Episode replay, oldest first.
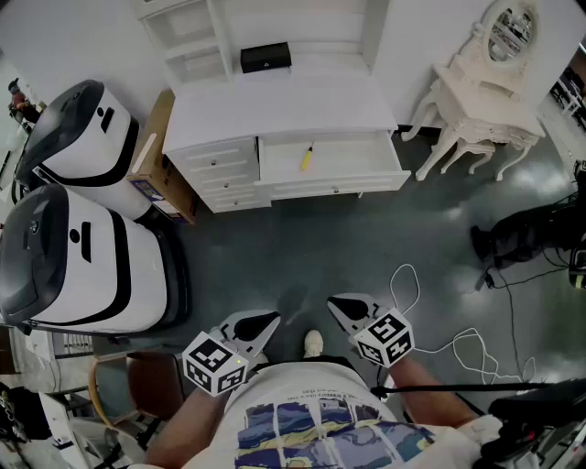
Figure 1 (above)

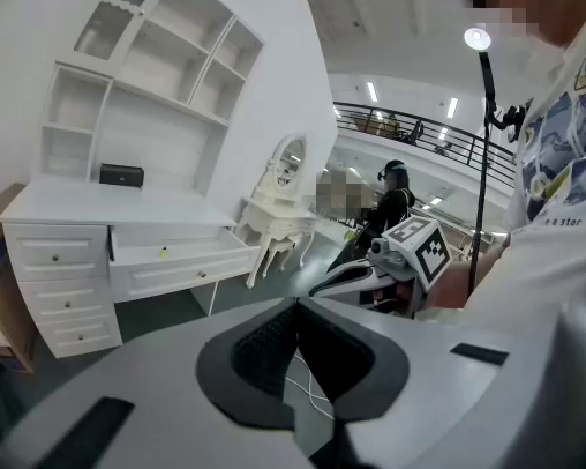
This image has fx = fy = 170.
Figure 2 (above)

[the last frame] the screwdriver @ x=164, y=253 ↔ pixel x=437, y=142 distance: 4.63 m
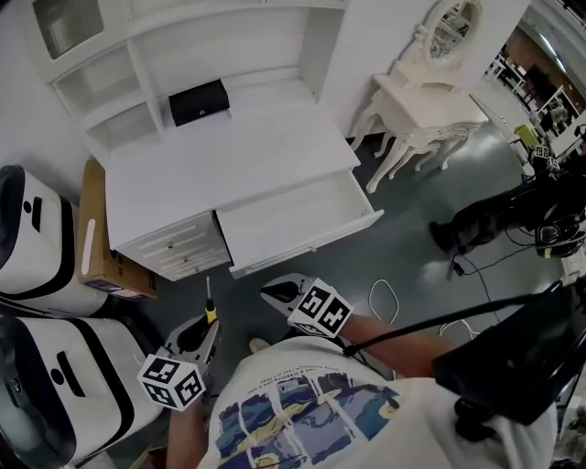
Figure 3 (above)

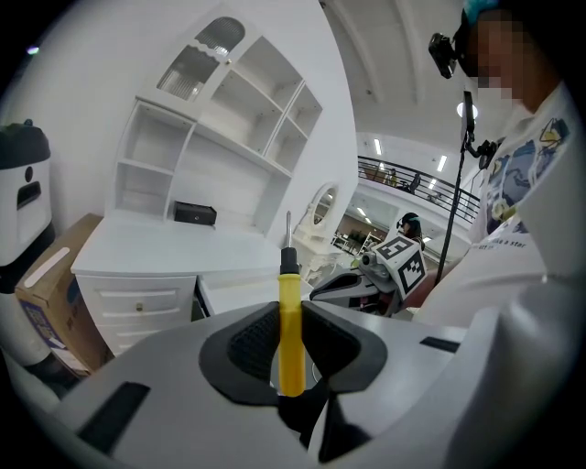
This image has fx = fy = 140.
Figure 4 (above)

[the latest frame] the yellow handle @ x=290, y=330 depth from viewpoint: 0.10 m
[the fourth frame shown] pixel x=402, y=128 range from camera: 2.55 m
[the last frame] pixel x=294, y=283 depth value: 0.11 m
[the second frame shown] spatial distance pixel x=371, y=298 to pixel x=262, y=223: 1.28 m
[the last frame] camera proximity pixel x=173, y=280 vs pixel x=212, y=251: pixel x=173, y=280
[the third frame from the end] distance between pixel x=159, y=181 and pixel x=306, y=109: 1.45 m
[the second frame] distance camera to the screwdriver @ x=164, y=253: 0.61 m
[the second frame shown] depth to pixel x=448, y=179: 2.45 m
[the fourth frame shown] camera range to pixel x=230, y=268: 0.47 m
